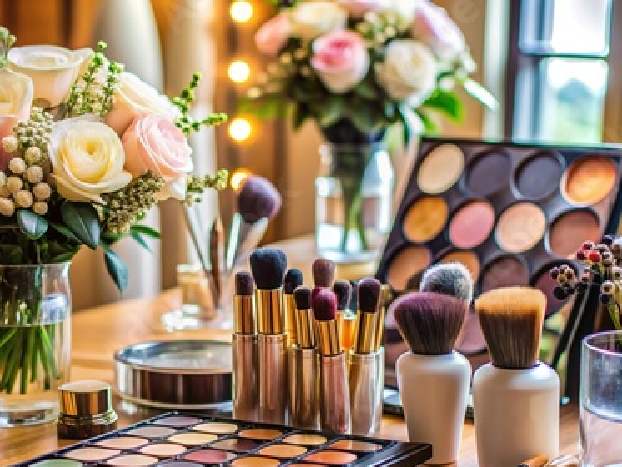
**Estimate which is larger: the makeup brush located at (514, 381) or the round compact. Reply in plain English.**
The makeup brush is the larger one.

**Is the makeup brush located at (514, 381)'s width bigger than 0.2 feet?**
no

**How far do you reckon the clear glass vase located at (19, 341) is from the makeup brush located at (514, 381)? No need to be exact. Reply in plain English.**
Around 1 foot.

